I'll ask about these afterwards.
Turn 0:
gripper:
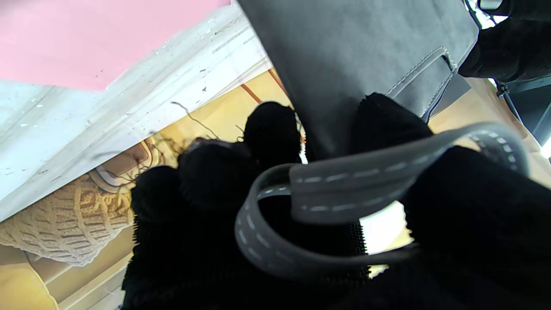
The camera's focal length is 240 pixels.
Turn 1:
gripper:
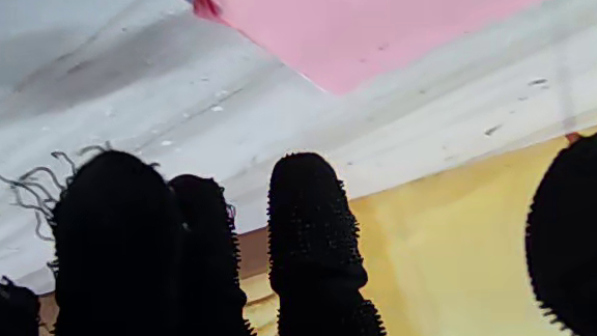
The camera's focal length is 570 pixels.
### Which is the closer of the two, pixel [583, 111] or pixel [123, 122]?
pixel [123, 122]

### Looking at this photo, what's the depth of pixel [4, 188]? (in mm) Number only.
221

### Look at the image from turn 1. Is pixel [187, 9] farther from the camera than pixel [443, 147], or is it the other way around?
pixel [443, 147]

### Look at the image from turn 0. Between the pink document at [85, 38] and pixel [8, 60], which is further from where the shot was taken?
pink document at [85, 38]

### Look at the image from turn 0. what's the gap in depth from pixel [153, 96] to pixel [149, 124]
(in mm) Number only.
108

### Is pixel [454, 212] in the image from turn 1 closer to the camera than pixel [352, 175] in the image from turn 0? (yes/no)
No

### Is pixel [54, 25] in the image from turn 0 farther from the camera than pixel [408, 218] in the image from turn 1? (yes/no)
No

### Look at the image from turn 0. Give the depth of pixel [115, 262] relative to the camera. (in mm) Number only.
450

